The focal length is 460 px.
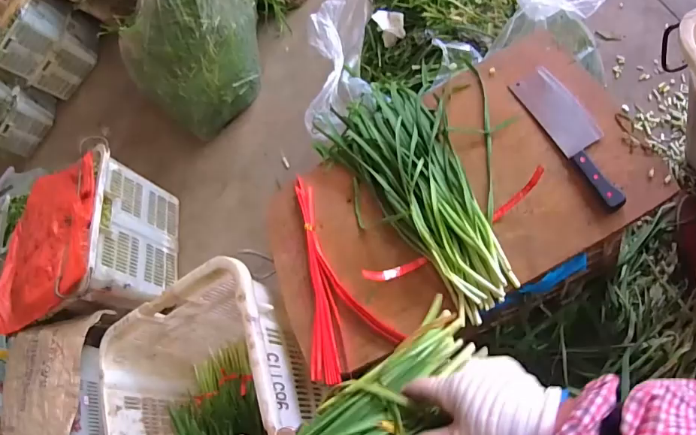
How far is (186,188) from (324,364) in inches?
46.00

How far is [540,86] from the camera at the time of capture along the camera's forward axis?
0.675 metres

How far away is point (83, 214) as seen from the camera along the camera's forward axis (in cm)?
115.3

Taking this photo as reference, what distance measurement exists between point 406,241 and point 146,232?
98.4cm

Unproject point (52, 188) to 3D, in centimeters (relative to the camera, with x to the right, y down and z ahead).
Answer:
(-101.1, -12.9, 135.8)

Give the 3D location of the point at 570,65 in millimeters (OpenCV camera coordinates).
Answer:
(360, -259, 671)

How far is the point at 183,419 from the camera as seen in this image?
97.2cm

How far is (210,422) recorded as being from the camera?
932 millimetres

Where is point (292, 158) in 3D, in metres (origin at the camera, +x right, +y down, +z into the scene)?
(-0.167, -0.177, 1.381)

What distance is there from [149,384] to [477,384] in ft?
3.065

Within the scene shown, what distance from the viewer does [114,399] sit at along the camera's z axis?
91.5 centimetres

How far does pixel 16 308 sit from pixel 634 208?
1663mm

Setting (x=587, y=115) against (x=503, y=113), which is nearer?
(x=587, y=115)

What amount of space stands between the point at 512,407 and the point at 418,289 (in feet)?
1.199

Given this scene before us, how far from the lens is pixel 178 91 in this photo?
4.972 ft

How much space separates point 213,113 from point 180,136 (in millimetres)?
195

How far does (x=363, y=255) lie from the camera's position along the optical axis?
2.407 ft

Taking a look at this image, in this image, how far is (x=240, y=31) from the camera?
1.447m

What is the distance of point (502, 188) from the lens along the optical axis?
0.650 m
